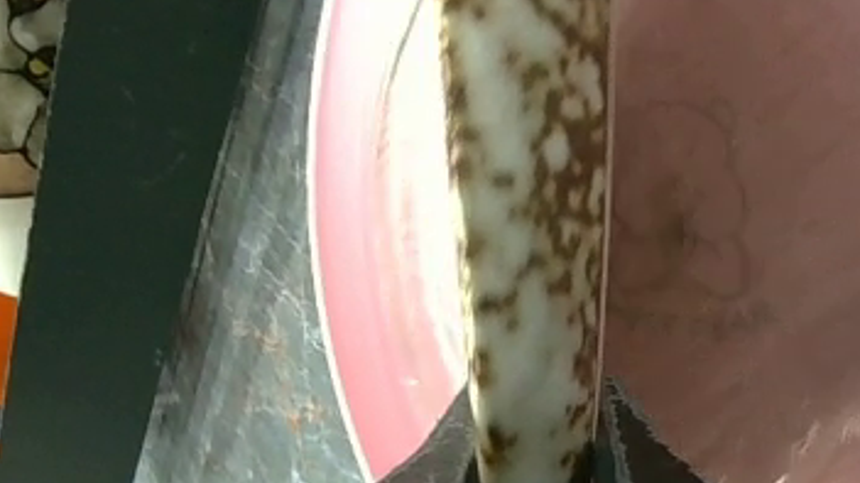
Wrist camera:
whats the distance gripper tips -> the patterned oval dish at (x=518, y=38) Answer: 81 millimeters.
Compute the depth of the plate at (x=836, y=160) in camera coordinates. Answer: 153 millimeters.
What's the horizontal offset of the plate from the tool tip in this view? Answer: Right: 46 millimeters.
